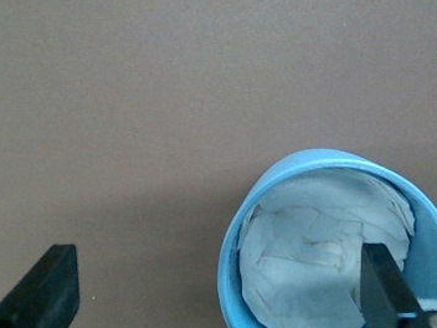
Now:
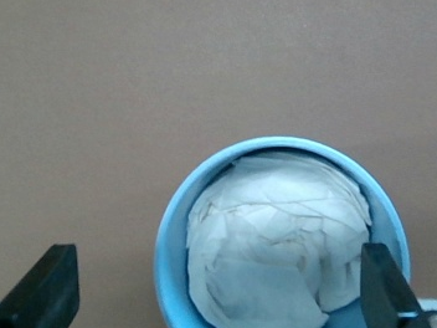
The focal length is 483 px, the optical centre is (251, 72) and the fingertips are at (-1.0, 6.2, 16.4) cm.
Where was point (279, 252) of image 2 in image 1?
[319, 252]
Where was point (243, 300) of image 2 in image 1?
[288, 299]
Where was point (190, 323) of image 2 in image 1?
[245, 323]
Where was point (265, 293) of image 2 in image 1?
[307, 293]
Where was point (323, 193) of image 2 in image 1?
[366, 200]
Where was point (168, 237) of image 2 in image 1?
[228, 239]
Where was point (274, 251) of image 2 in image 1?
[315, 251]
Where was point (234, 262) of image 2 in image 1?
[276, 261]
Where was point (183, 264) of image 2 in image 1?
[235, 264]
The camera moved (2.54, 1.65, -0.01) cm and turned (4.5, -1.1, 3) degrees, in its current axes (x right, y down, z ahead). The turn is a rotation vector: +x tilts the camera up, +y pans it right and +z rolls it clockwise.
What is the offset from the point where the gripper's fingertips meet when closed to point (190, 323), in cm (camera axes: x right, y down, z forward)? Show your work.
Match in image 1: (245, 323)
Lens distortion: small
With the camera's turn undone = (245, 323) rotated by (-4.5, 1.1, -3) degrees = (269, 373)
Parallax in x = 269 - 190 = 79 px
Pixels from centre = 269 - 251 = 18 px
Depth = (focal length · move right - pixels from centre · move ahead) / parallax = (483 · 2.54 - 18 · (-0.01)) / 79 = (1226.82 - (-0.18)) / 79 = 1227 / 79 = 15.5 cm
Right of the camera = (x - centre x) · depth / focal length = (190 - 251) · 15.5 / 483 = -2.0 cm
Down from the camera = (y - centre y) · depth / focal length = (323 - 72) · 15.5 / 483 = 8.1 cm
Offset = (right, down, depth) - fingertips = (-2.0, 8.1, 15.5) - (-1.0, 6.2, 16.4) = (-1.0, 1.9, -0.9) cm
Between the fingers? no
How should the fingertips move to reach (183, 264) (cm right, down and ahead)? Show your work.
Match in image 1: (235, 264)
Lens distortion: small
With the camera's turn undone = (235, 264) rotated by (-4.5, 1.1, -3) degrees = (255, 310)
Parallax in x = 255 - 183 = 72 px
Pixels from centre = 255 - 251 = 4 px
Depth = (focal length · move right - pixels from centre · move ahead) / parallax = (483 · 2.54 - 4 · (-0.01)) / 72 = (1226.82 - (-0.04)) / 72 = 1226.86 / 72 = 17.0 cm
Right of the camera = (x - centre x) · depth / focal length = (183 - 251) · 17.0 / 483 = -2.4 cm
Down from the camera = (y - centre y) · depth / focal length = (264 - 72) · 17.0 / 483 = 6.8 cm
Offset = (right, down, depth) - fingertips = (-2.4, 6.8, 17.0) - (-1.0, 6.2, 16.4) = (-1.4, 0.6, 0.6) cm
Between the fingers? maybe
